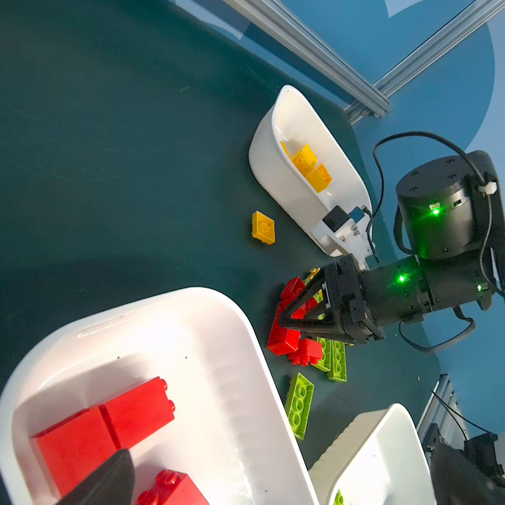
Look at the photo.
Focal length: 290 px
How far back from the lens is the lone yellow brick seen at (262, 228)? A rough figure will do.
About 37 centimeters.

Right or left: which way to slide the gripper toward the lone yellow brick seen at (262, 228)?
Left, as far as I can tell.

